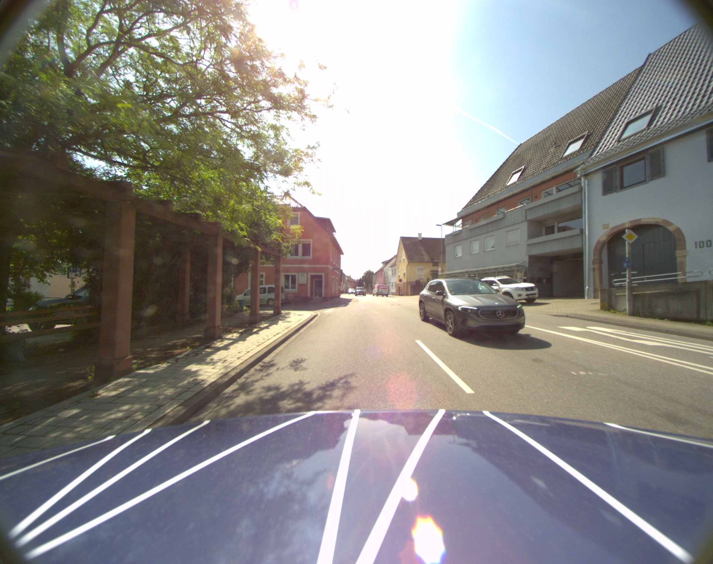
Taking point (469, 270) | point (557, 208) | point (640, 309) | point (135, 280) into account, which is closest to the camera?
point (135, 280)

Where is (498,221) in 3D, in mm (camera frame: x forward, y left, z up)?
(21196, -11881, 5356)

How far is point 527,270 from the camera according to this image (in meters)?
18.6

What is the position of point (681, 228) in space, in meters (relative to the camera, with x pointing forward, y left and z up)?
(11.04, -14.28, 2.45)

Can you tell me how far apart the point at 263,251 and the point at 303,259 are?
1253cm

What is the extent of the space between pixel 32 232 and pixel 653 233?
22.7 metres

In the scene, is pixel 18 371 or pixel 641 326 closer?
pixel 18 371

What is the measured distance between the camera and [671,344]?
6679 millimetres

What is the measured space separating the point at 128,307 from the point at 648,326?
54.0 ft

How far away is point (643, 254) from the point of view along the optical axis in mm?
12733

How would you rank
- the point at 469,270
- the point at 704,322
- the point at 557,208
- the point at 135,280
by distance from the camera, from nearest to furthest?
the point at 135,280, the point at 704,322, the point at 557,208, the point at 469,270

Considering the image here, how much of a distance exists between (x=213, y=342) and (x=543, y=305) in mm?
17217

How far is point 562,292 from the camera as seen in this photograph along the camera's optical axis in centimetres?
1910

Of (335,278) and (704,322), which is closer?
(704,322)

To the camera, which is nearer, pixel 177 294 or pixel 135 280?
pixel 135 280

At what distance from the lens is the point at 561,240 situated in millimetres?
16220

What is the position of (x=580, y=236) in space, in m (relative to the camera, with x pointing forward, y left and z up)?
(15.07, -13.37, 2.92)

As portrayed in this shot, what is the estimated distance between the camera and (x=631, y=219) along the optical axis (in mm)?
12715

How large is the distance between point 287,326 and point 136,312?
4.95 meters

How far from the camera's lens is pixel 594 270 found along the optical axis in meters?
14.2

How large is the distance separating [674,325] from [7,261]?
722 inches

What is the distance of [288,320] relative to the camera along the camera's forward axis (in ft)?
34.7

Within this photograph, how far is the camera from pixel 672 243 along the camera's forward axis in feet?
38.6
